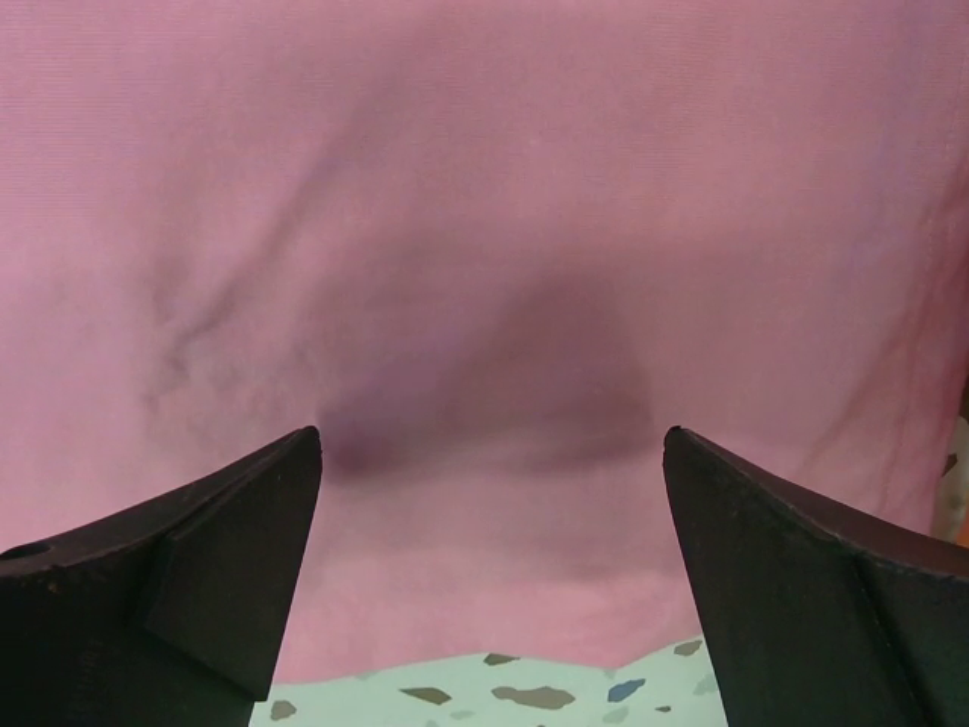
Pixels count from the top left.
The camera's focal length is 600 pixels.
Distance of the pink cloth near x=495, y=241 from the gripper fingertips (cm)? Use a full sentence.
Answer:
From the fingertips, the distance to the pink cloth comes to 5.0 cm.
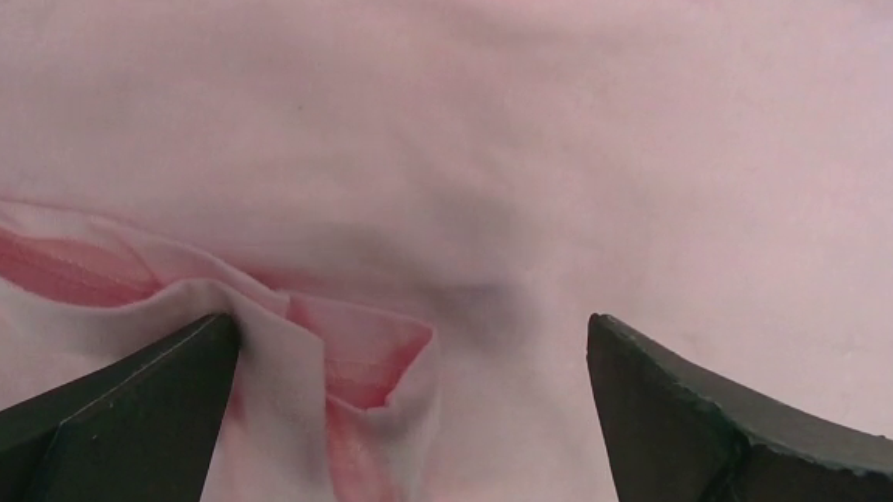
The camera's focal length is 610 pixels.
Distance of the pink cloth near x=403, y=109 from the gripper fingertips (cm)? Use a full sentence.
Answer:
From the fingertips, the distance to the pink cloth comes to 5.7 cm.
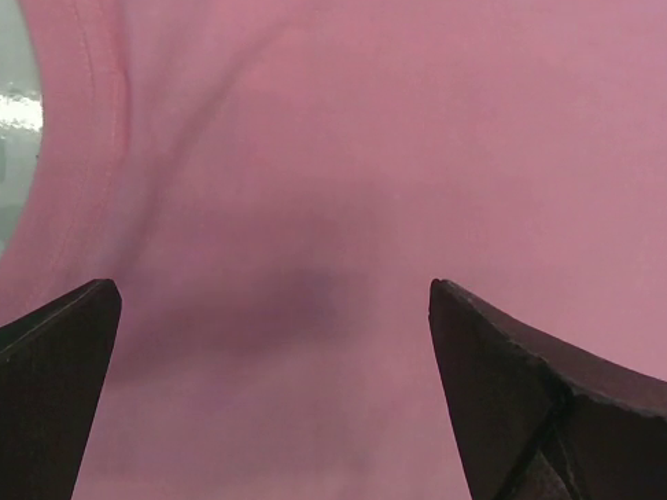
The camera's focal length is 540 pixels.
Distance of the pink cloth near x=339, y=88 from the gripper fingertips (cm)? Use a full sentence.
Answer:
From the fingertips, the distance to the pink cloth comes to 8.2 cm.
